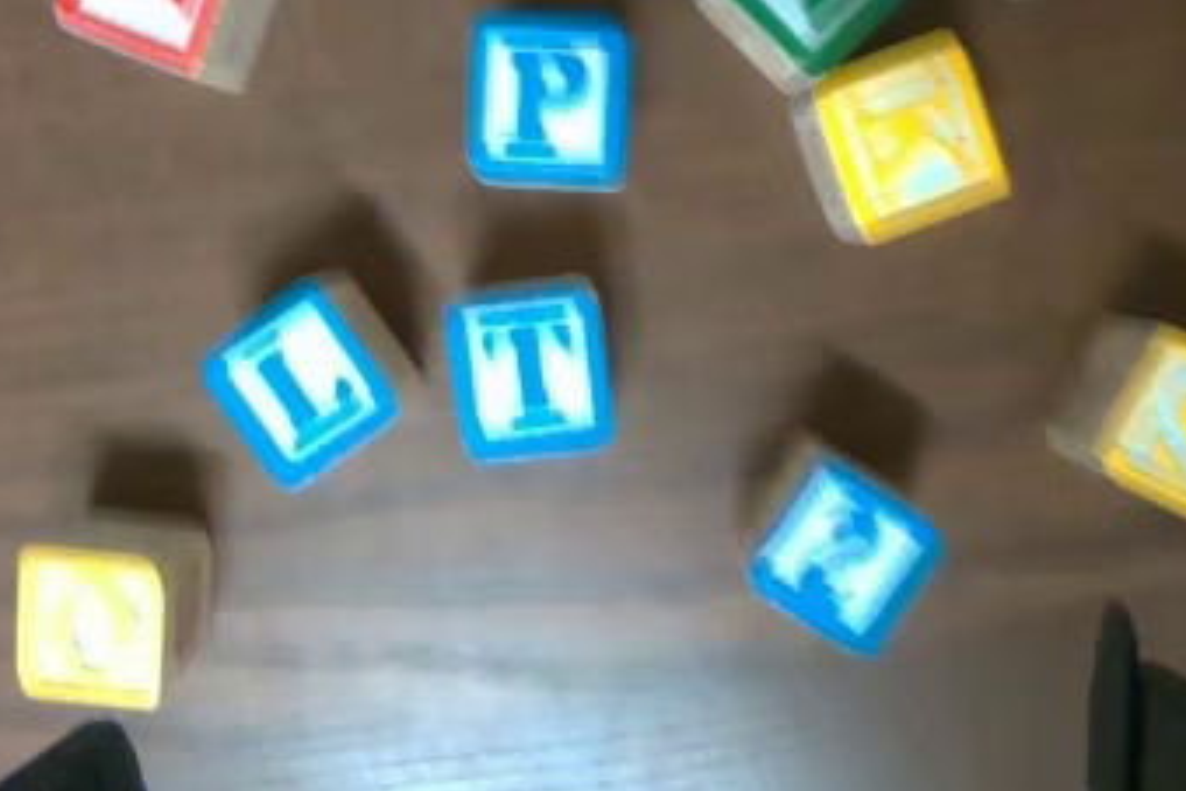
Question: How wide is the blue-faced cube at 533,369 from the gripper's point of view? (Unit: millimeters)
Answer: 30 mm

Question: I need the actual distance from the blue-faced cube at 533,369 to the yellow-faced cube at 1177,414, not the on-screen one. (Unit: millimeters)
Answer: 128 mm

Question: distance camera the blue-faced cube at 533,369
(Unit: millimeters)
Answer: 225 mm

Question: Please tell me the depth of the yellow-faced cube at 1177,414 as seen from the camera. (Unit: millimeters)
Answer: 224 mm

